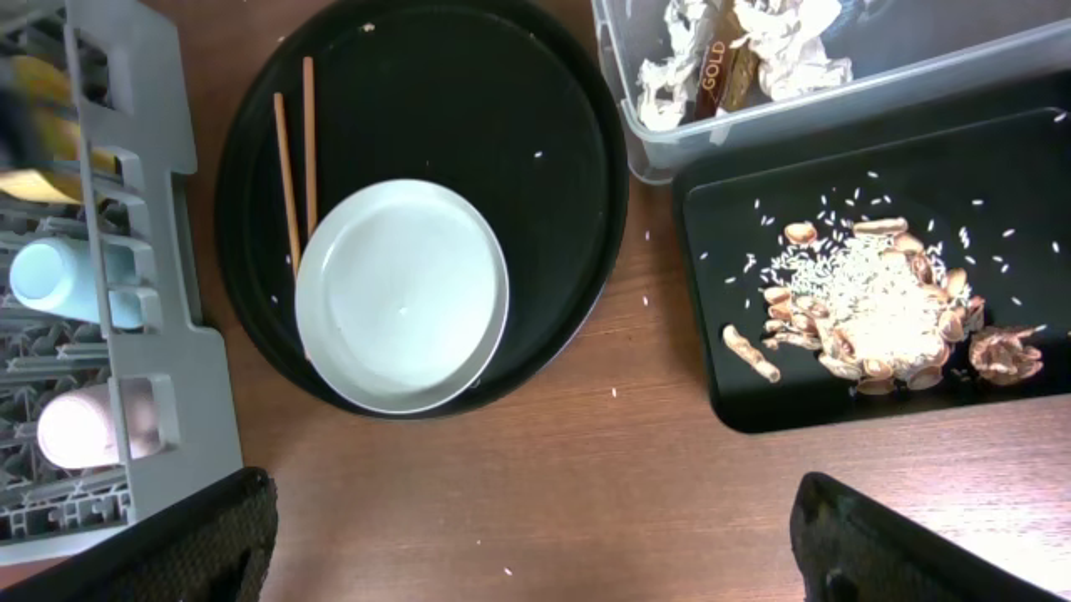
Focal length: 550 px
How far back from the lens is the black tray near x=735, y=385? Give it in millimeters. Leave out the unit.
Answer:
392
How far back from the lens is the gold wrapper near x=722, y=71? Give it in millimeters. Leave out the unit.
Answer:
375
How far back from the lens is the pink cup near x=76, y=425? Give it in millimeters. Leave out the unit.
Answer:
399
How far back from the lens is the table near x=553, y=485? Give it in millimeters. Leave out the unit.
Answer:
419
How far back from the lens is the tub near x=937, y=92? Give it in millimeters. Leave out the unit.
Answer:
356
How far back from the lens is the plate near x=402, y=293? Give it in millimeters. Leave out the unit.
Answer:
451
